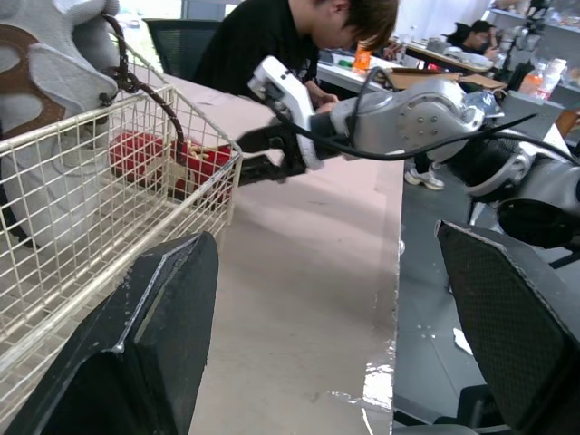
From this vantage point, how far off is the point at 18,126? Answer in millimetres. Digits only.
191
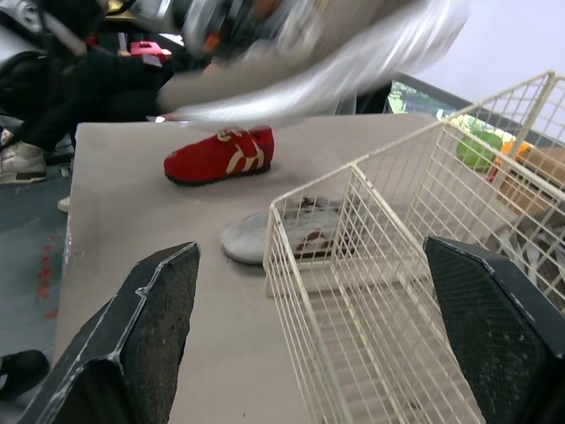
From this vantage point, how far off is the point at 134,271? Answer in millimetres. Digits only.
75
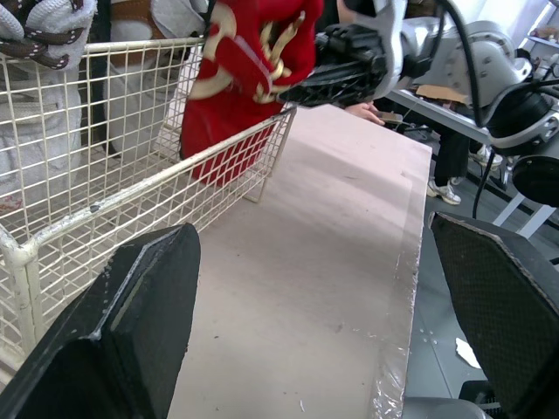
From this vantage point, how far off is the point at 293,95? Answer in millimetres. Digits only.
248
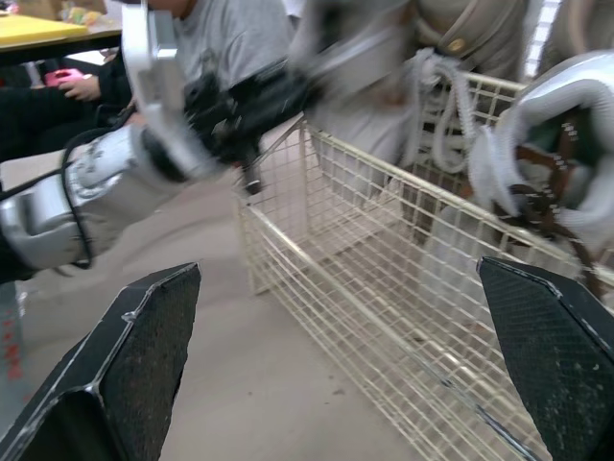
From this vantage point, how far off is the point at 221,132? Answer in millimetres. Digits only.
234
